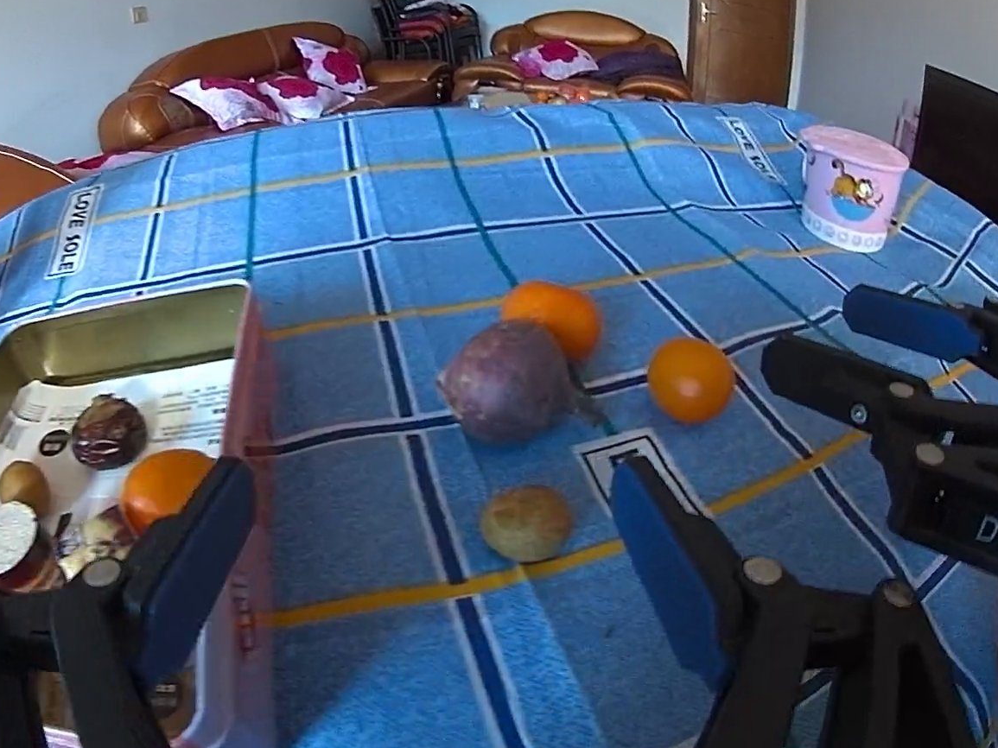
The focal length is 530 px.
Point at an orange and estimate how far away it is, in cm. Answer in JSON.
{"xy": [564, 311], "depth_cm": 22.3}
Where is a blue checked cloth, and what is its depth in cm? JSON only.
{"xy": [487, 708], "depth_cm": 11.8}
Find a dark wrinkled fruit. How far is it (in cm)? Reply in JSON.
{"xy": [108, 432], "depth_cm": 18.6}
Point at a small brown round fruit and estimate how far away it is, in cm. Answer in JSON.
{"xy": [525, 525], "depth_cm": 15.4}
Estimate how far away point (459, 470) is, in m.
0.195
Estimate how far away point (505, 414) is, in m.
0.182
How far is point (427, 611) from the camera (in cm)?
14.7
